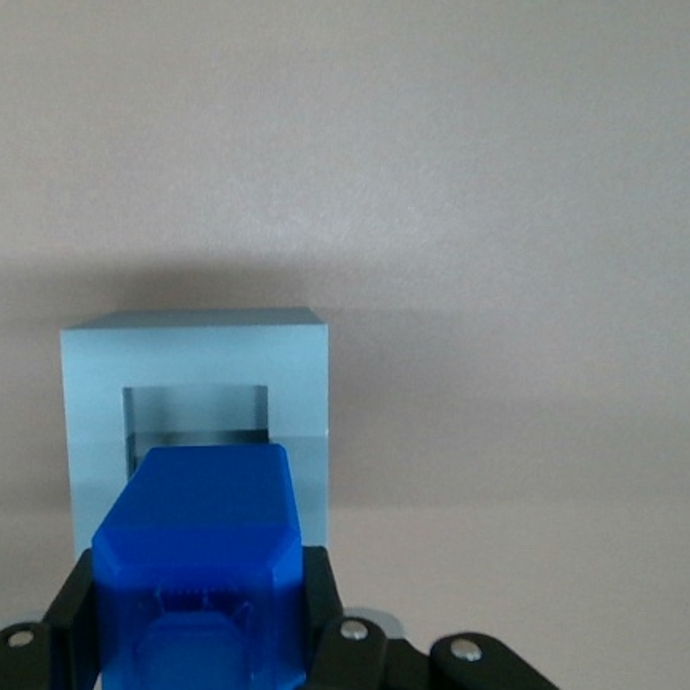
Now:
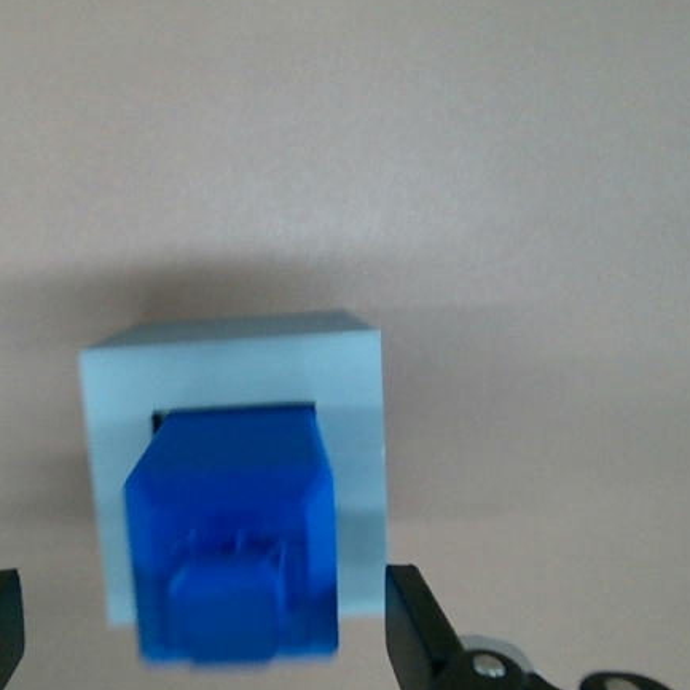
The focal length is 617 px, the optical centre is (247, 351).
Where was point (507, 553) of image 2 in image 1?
[446, 540]
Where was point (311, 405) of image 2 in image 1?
[268, 389]
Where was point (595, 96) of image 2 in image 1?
[551, 127]
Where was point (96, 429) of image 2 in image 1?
[74, 397]
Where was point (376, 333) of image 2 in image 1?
[332, 326]
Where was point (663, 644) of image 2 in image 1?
[581, 630]
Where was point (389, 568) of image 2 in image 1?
on the gripper
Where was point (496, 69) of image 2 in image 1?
[464, 96]
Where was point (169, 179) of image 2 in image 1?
[158, 175]
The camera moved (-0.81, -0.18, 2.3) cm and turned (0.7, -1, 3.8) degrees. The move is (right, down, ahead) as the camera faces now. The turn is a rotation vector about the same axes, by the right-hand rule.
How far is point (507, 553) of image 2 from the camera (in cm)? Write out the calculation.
Same point in image 1: (446, 540)
Lens distortion: small
With the camera's turn undone = (446, 540) rotated by (-0.7, 1, -3.8) degrees = (471, 535)
Shift in x = 471 - 507 = -36 px
Pixels from centre = 471 - 247 = 224 px
Depth = (focal length * move right - pixels from centre * move ahead) / shift = (617 * (-0.81) - 224 * 2.3) / (-36) = (-499.77 - 515.2) / (-36) = -1014.97 / (-36) = 28.2 cm
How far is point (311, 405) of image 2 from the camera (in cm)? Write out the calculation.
Same point in image 1: (268, 389)
Lens distortion: small
With the camera's turn undone = (268, 389) rotated by (-0.7, 1, -3.8) degrees = (282, 395)
Shift in x = 282 - 311 = -29 px
Pixels from centre = 282 - 247 = 35 px
Depth = (focal length * move right - pixels from centre * move ahead) / shift = (617 * (-0.81) - 35 * 2.3) / (-29) = (-499.77 - 80.5) / (-29) = -580.27 / (-29) = 20.0 cm
